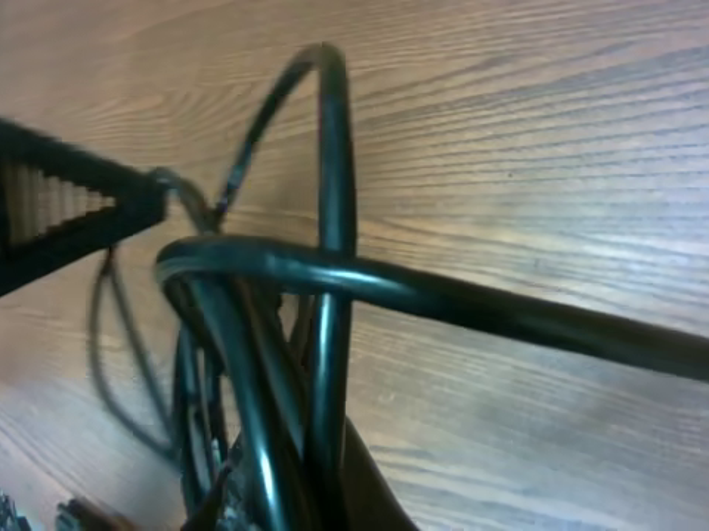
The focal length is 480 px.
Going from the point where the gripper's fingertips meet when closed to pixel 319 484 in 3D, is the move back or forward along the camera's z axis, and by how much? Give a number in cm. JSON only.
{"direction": "back", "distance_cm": 2.2}

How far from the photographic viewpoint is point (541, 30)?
0.329 metres

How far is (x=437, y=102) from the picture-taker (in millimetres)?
362

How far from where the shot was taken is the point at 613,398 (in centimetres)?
29.5

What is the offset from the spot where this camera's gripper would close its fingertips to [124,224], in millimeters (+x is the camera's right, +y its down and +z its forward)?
(-80, -50, 82)

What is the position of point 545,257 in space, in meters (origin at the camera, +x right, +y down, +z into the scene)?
(0.122, -0.005, 0.318)

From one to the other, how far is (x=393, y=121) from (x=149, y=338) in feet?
1.120

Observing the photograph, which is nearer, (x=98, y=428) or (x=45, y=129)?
(x=98, y=428)

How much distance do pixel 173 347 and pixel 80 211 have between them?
34.8cm

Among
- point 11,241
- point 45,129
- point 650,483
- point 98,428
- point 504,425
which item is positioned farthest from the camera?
point 45,129

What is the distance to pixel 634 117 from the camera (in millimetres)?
300

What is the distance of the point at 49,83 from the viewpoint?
65.3cm

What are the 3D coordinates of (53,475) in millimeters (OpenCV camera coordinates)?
(-381, 268, 577)

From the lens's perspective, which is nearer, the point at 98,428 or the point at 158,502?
the point at 158,502

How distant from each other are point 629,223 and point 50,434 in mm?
671

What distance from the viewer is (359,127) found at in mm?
394

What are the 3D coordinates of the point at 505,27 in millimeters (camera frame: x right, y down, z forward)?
(105, -167, 341)

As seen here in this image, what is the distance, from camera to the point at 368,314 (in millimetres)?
377

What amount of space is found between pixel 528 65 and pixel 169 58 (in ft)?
1.281

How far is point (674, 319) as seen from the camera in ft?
0.931

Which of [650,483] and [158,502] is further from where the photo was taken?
[158,502]

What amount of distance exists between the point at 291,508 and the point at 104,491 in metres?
0.586

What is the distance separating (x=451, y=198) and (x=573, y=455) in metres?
0.184

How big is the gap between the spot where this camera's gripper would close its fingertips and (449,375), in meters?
0.263

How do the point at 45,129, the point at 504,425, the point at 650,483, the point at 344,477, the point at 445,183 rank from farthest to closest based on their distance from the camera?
the point at 45,129
the point at 445,183
the point at 504,425
the point at 650,483
the point at 344,477

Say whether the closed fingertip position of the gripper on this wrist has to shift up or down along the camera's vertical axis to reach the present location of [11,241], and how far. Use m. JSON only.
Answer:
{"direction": "up", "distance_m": 0.042}

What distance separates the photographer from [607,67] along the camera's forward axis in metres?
0.309
